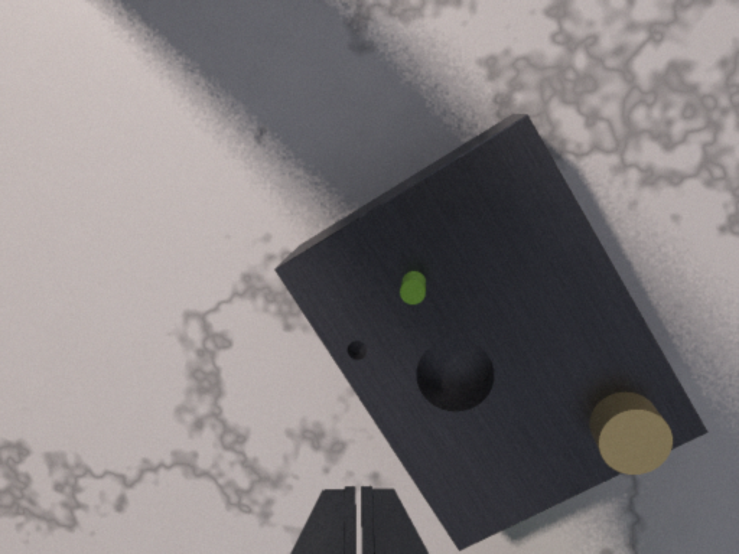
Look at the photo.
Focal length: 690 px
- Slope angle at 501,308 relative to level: 0°
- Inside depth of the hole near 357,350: 0.6 cm
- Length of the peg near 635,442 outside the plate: 1.4 cm
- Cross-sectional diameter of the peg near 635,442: 2.3 cm
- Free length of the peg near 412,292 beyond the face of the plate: 1.2 cm
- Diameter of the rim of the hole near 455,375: 2.7 cm
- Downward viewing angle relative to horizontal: 75°
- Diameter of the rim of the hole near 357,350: 0.7 cm
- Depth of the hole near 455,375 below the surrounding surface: 1.5 cm
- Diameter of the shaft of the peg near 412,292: 0.8 cm
